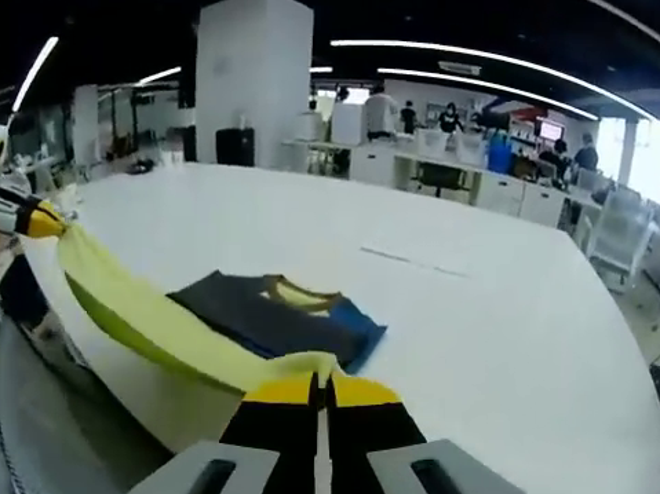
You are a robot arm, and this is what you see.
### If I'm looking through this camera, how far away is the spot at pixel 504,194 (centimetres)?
About 206.2 centimetres.

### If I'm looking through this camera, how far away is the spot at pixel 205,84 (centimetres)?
About 283.4 centimetres.

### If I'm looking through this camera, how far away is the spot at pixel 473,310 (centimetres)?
About 48.8 centimetres.

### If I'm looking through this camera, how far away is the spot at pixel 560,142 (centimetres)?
About 305.0 centimetres.

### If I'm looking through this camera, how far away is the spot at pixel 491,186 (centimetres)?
About 210.2 centimetres.

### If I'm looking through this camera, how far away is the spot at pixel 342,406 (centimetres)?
About 8.7 centimetres.

